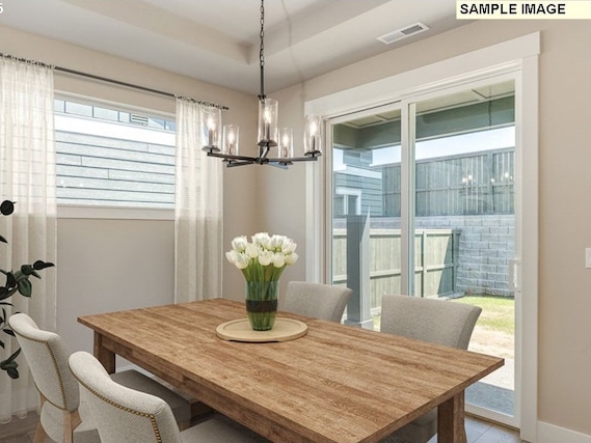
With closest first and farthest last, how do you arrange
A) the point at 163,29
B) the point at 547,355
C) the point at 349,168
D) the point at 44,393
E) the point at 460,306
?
the point at 44,393 → the point at 460,306 → the point at 547,355 → the point at 163,29 → the point at 349,168

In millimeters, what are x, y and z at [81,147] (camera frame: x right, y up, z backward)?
(-1670, 575, -3211)

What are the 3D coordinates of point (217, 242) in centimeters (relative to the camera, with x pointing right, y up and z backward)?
(-72, -19, -382)

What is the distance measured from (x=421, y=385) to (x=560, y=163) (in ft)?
5.83

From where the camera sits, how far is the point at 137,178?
3.51m

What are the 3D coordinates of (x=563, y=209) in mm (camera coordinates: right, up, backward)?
(1528, 71, -2409)

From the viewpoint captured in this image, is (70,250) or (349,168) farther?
(349,168)

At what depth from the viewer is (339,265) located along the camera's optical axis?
380 centimetres

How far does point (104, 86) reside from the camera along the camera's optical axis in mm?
3263

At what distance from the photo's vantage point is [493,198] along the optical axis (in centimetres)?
280

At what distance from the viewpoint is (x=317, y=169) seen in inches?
151

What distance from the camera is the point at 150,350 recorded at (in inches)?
67.3

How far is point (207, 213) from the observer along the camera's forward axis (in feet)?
12.3

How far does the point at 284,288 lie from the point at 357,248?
866mm

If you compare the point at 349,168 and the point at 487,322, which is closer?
the point at 487,322

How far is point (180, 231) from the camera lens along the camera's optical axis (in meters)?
3.57

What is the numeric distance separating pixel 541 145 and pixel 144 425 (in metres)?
2.54

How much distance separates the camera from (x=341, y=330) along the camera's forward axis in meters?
2.04

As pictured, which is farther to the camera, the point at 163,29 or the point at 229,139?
the point at 163,29

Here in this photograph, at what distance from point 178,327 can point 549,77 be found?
252 centimetres

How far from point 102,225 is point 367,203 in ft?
7.12

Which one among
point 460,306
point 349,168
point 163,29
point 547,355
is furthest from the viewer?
point 349,168

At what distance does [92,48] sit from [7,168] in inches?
44.1
